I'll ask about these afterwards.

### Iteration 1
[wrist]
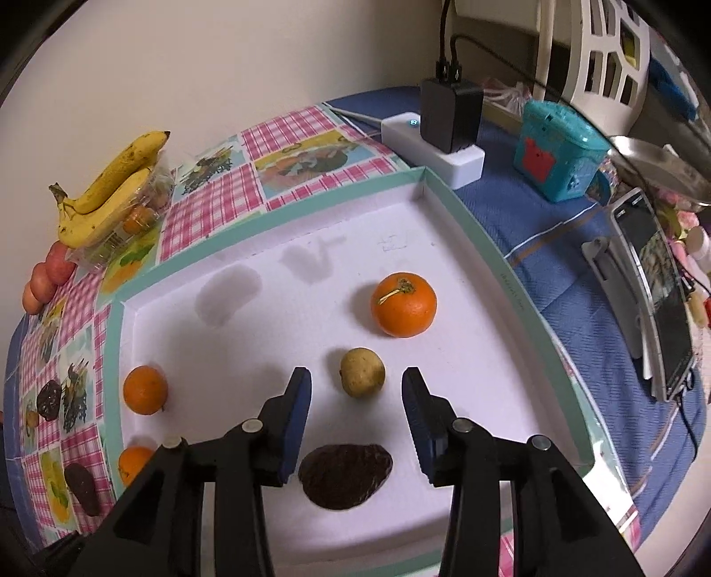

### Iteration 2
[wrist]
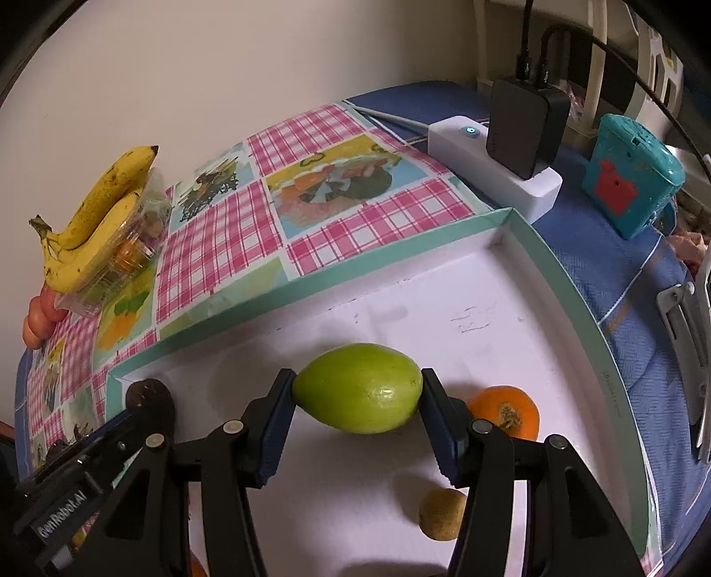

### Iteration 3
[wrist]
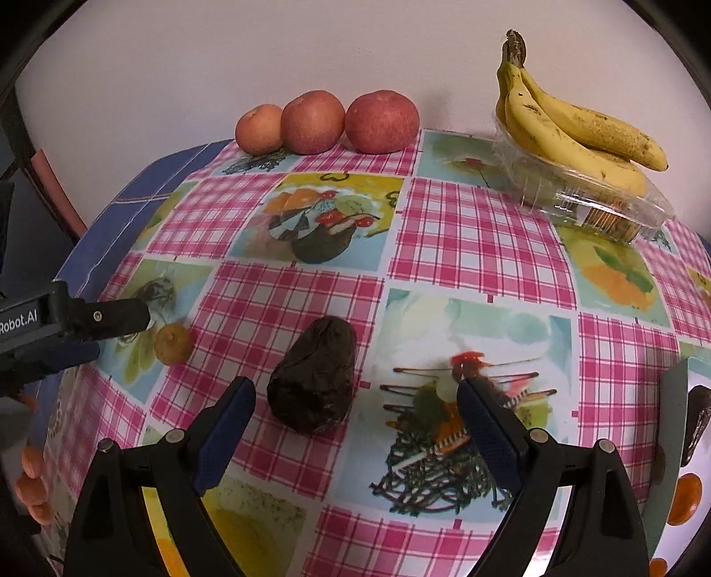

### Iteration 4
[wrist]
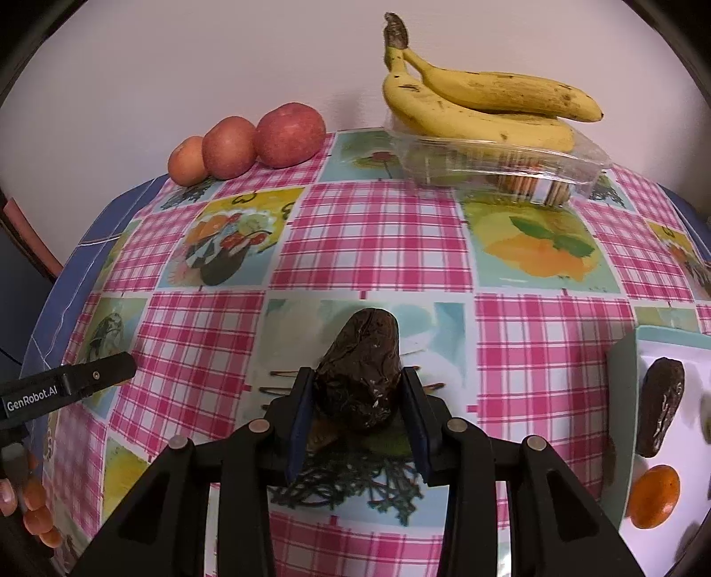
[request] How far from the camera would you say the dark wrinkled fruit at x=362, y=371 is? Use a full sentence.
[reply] The distance from the camera to the dark wrinkled fruit at x=362, y=371 is 10.3 cm.
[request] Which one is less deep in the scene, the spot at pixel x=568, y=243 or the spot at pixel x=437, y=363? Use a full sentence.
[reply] Checking the spot at pixel x=568, y=243 against the spot at pixel x=437, y=363, the one with less depth is the spot at pixel x=437, y=363.
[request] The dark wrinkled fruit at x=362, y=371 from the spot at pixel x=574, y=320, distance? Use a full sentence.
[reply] Taking depth into account, the dark wrinkled fruit at x=362, y=371 and the spot at pixel x=574, y=320 are 12.5 cm apart.
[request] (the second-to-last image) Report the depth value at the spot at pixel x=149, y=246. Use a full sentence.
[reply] From the lens, the spot at pixel x=149, y=246 is about 22.1 cm away.
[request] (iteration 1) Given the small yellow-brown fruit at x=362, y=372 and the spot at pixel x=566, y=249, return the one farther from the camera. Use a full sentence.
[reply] Of the small yellow-brown fruit at x=362, y=372 and the spot at pixel x=566, y=249, the more remote from the camera is the spot at pixel x=566, y=249.
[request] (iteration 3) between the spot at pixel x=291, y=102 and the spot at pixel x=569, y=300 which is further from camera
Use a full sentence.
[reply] Between the spot at pixel x=291, y=102 and the spot at pixel x=569, y=300, the greater distance from the camera belongs to the spot at pixel x=291, y=102.
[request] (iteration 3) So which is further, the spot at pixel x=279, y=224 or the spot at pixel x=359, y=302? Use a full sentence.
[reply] Measured from the camera, the farther of the spot at pixel x=279, y=224 and the spot at pixel x=359, y=302 is the spot at pixel x=279, y=224.
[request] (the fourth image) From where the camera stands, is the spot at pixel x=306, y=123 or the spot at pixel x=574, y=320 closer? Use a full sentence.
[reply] Out of the spot at pixel x=306, y=123 and the spot at pixel x=574, y=320, closest to the camera is the spot at pixel x=574, y=320.
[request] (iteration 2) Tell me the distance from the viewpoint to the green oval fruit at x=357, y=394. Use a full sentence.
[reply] The z-distance from the camera to the green oval fruit at x=357, y=394 is 9.2 cm.
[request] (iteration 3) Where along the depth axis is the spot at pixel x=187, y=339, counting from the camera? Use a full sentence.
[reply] Along the camera's viewing axis, the spot at pixel x=187, y=339 is 14.1 cm out.
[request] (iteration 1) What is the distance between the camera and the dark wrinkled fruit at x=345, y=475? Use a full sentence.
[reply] The depth of the dark wrinkled fruit at x=345, y=475 is 10.2 cm.
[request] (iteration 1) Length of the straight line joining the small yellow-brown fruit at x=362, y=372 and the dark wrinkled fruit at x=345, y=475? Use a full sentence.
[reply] In the real scene, the small yellow-brown fruit at x=362, y=372 and the dark wrinkled fruit at x=345, y=475 are separated by 5.1 cm, point to point.
